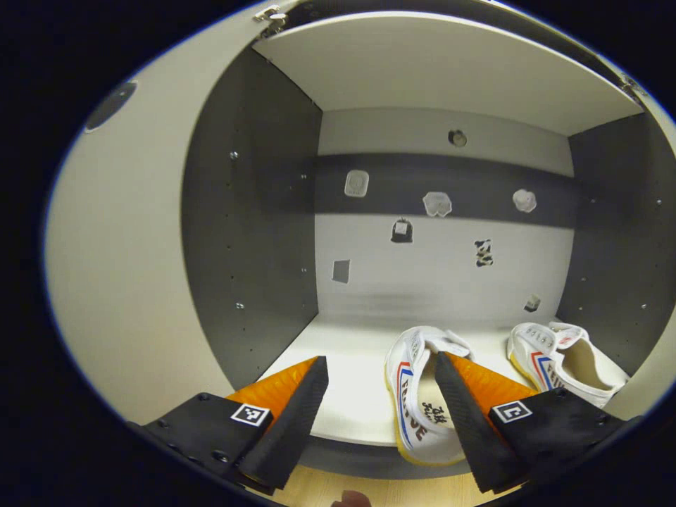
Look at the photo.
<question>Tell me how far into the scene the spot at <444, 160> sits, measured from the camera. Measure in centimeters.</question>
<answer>Roughly 30.1 cm</answer>
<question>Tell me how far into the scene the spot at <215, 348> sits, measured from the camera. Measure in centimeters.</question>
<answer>Roughly 15.0 cm</answer>
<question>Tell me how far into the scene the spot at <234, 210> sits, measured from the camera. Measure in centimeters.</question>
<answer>Roughly 19.2 cm</answer>
